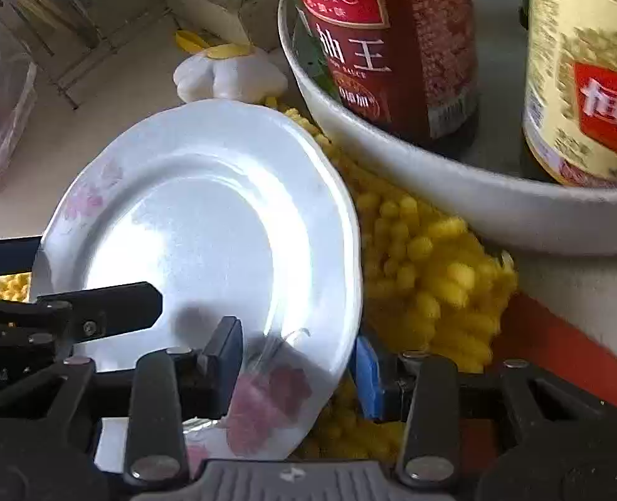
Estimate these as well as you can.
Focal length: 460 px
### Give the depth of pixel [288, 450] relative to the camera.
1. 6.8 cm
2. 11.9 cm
2

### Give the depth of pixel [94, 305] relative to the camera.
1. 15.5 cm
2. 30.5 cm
1

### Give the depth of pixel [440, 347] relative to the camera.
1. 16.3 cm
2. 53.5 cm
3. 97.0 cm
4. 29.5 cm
1

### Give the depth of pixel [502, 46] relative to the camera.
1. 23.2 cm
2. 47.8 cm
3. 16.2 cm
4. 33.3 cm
1

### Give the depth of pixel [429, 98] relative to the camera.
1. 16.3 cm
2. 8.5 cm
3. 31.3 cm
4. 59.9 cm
1

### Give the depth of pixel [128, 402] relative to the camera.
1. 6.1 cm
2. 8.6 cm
2

